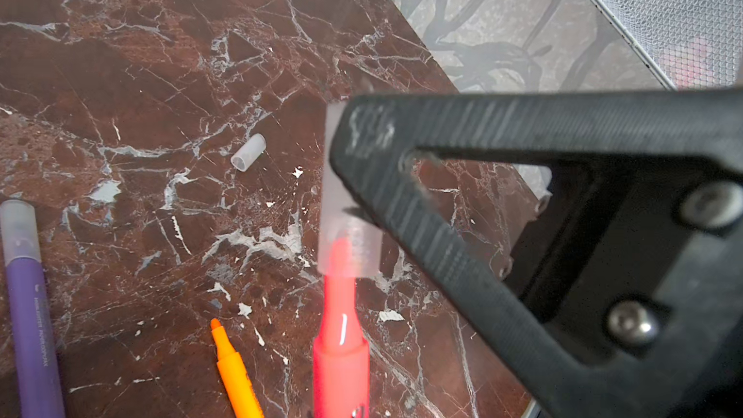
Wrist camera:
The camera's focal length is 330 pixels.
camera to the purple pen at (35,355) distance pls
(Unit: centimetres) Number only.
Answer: 16.8
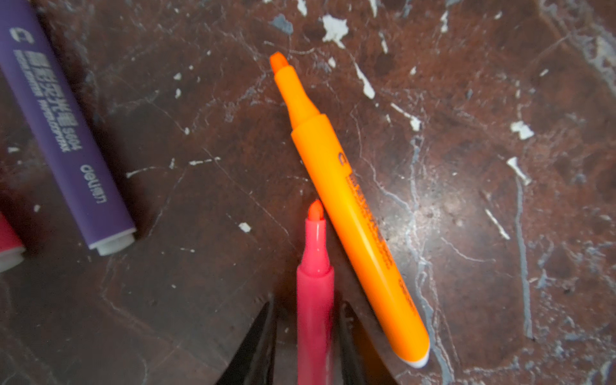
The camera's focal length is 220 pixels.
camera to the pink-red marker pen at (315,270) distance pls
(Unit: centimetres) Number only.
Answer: 7.9
